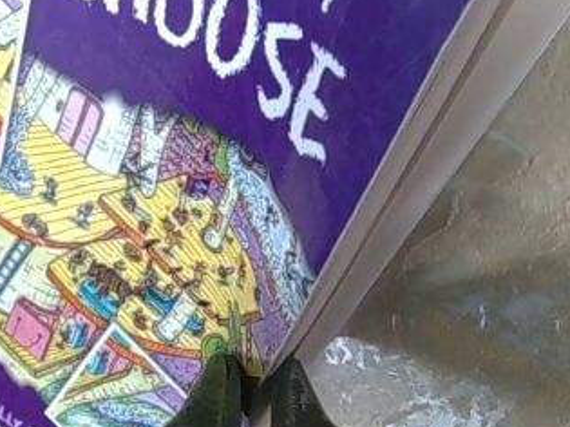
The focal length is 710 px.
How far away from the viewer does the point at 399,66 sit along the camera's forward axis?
11.6 centimetres

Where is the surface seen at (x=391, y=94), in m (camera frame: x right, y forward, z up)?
(0.017, 0.118, 0.019)

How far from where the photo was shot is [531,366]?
0.14m

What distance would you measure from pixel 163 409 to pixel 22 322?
0.137 ft

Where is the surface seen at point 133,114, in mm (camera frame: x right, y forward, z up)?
(-30, 143, 19)

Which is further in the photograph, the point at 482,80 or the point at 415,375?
the point at 415,375

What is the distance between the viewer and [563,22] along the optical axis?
126mm

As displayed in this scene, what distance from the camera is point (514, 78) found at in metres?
0.13

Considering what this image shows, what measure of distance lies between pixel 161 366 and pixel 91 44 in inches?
2.72

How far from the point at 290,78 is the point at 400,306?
0.06 metres

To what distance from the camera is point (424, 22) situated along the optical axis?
11.3 centimetres

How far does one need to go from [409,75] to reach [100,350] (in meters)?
0.09

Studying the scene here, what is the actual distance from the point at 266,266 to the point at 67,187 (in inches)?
1.92

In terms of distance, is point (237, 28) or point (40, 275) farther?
point (40, 275)

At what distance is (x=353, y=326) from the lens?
0.16m

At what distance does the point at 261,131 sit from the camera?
13.2 cm

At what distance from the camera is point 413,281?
149 millimetres

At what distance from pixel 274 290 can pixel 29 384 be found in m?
0.08

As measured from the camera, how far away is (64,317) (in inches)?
6.44

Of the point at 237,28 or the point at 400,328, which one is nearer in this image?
the point at 237,28

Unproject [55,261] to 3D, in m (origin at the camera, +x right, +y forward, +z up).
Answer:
(-0.052, 0.160, -0.011)
